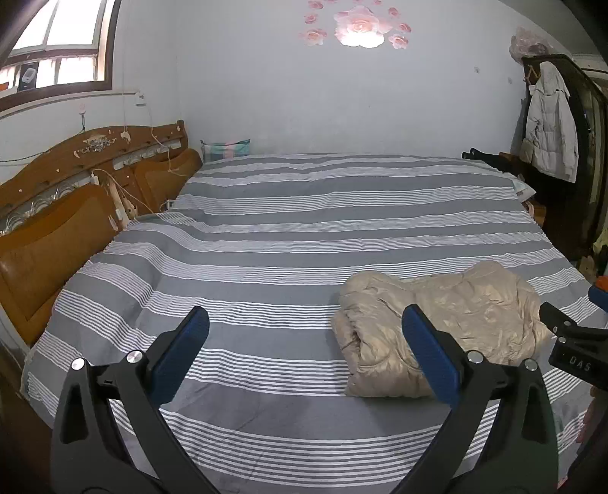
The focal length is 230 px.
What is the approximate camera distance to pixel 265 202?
1171 millimetres

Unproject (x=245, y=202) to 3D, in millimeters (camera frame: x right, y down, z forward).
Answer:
(-319, -219, 1181)

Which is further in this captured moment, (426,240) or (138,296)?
(426,240)

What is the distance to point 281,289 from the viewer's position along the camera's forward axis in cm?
63.9

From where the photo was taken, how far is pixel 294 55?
1324 millimetres

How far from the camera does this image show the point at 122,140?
974 mm

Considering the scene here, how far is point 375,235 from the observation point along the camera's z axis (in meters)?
0.895

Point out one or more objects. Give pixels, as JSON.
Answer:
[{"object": "wooden headboard", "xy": [68, 198]}]

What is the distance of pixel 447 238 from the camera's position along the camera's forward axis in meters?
0.837

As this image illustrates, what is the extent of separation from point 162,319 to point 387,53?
204.3cm

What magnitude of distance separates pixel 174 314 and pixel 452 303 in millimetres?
657

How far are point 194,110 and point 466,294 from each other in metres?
2.090

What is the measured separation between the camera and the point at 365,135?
158.9 cm

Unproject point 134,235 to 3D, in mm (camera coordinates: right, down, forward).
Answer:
(-739, -42, 808)

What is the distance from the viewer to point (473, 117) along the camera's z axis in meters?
1.371

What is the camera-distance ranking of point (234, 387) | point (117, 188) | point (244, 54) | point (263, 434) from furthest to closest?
point (244, 54) → point (117, 188) → point (234, 387) → point (263, 434)

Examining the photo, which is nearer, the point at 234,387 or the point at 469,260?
the point at 234,387

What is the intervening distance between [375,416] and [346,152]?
5.550 feet
